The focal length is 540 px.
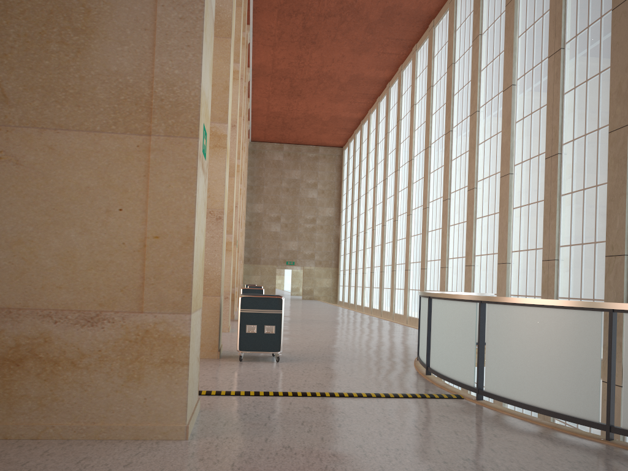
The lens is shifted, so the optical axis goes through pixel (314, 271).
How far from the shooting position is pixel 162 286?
630 centimetres

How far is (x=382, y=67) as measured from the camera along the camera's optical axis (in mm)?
38401

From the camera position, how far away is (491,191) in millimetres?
23079

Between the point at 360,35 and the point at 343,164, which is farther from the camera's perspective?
the point at 343,164

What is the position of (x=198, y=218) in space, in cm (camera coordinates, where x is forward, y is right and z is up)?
(669, -143, 65)

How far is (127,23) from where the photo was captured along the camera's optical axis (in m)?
6.34

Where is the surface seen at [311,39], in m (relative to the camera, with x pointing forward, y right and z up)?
(34.46, -0.18, 14.70)

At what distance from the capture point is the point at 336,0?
29.7 metres

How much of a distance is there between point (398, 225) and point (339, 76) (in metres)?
12.4

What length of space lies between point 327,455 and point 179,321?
2268mm

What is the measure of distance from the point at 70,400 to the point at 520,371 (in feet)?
20.3

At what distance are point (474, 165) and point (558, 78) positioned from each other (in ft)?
22.2

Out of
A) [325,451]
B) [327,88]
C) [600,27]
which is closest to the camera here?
[325,451]

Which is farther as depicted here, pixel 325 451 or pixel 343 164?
pixel 343 164

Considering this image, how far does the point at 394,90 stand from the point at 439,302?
32503 millimetres

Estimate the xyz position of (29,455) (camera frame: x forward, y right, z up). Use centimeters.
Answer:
(553, -290, -188)

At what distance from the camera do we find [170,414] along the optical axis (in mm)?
6291

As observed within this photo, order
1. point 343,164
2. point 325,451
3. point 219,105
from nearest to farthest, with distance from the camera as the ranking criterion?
1. point 325,451
2. point 219,105
3. point 343,164

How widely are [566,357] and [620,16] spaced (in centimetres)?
1230

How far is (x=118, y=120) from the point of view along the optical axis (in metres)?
6.31

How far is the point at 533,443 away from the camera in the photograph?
6.71 meters

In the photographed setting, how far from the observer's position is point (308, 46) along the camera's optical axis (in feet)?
117

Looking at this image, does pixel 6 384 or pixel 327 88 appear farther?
pixel 327 88
